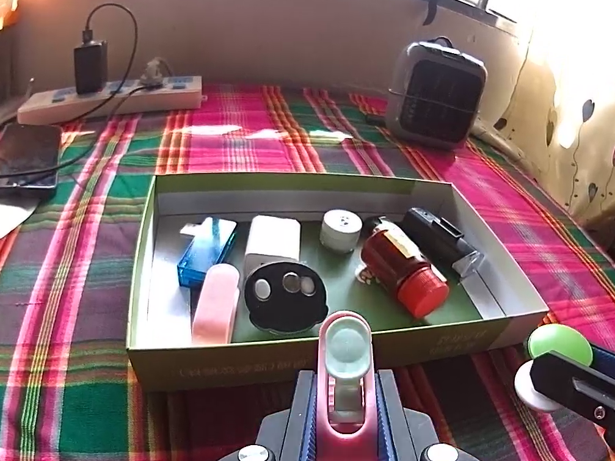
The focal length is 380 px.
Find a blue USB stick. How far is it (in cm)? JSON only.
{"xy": [212, 243], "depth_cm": 21.8}
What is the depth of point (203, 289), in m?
0.180
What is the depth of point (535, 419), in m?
0.198
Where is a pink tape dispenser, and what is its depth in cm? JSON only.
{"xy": [344, 372], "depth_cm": 10.8}
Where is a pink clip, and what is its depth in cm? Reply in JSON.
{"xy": [354, 447], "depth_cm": 9.6}
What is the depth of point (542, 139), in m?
0.597
